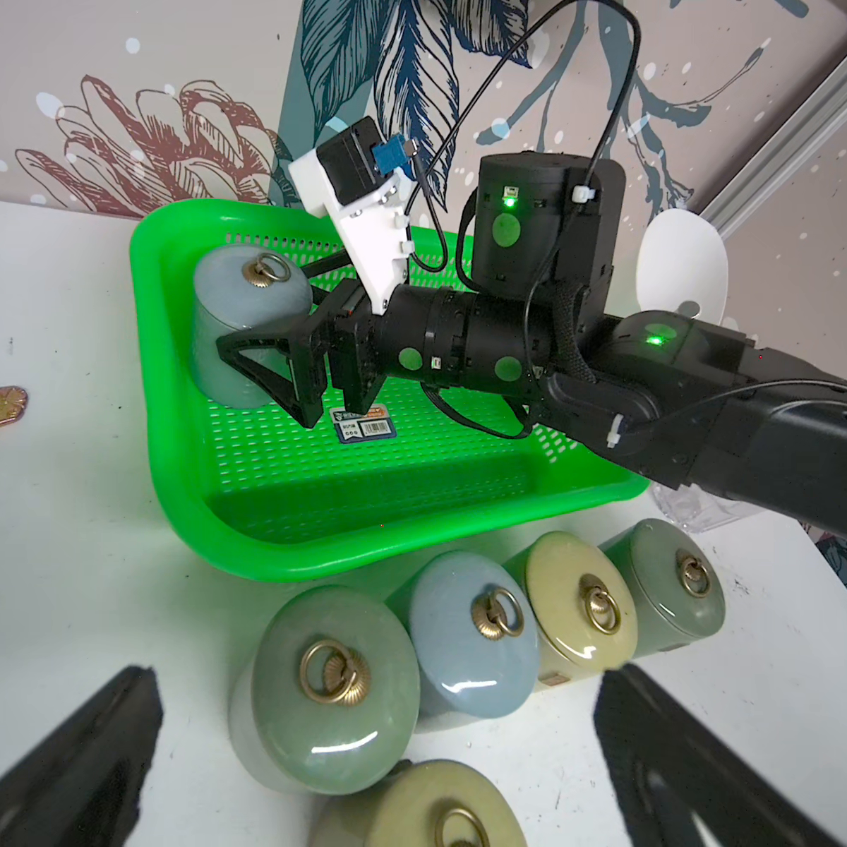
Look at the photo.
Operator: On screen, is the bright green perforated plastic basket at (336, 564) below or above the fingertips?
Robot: Above.
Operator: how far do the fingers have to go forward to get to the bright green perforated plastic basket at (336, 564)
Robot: Approximately 11.4 cm.
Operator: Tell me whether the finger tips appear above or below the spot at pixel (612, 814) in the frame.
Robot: Above.
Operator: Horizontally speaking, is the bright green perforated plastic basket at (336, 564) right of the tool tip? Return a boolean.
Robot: false
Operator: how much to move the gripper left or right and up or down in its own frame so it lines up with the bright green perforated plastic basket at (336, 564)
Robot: Left by 2.2 cm, then down by 7.8 cm.
